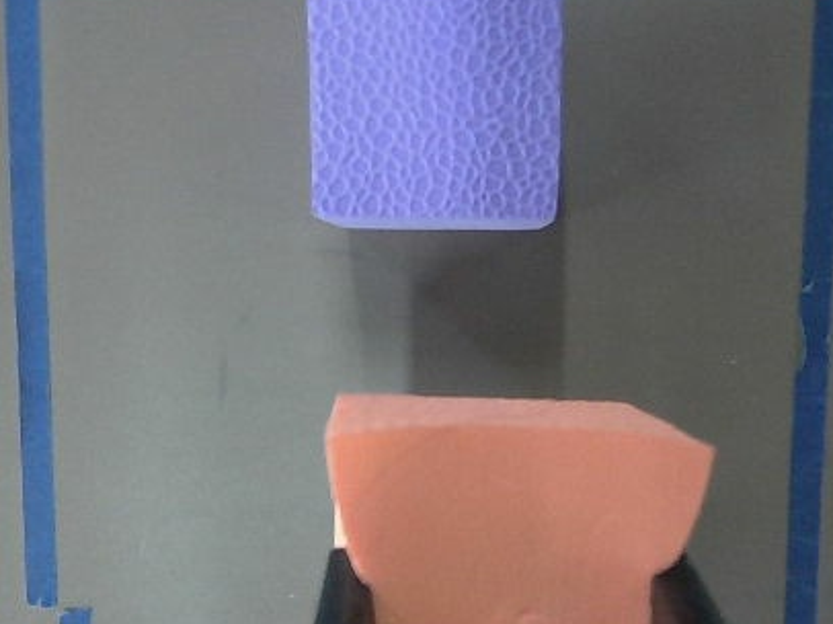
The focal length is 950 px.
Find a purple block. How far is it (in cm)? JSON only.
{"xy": [433, 95], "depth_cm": 22.0}
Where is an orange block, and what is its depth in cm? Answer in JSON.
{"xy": [520, 534], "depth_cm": 14.2}
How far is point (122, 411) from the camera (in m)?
0.286
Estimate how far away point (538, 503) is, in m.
0.142
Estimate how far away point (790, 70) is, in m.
0.276
